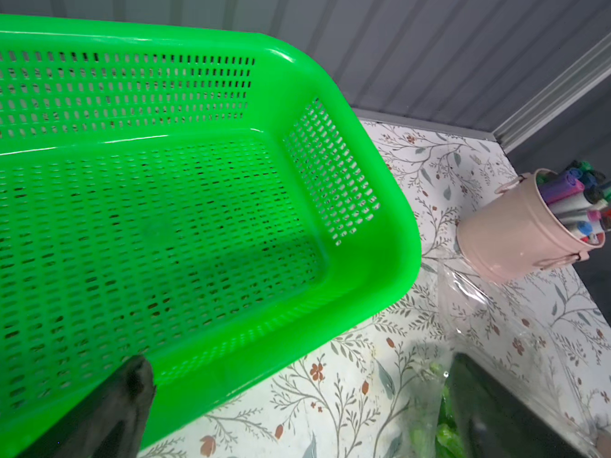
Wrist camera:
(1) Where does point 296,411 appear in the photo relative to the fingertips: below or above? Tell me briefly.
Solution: Point 296,411 appears below the fingertips in the photo.
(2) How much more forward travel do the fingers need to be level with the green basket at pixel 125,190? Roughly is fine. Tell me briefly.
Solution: Something like 7 inches.
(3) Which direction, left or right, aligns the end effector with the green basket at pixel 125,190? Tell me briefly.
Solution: The green basket at pixel 125,190? left.
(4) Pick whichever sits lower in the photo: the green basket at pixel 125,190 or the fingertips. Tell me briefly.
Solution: The fingertips are lower in the photo.
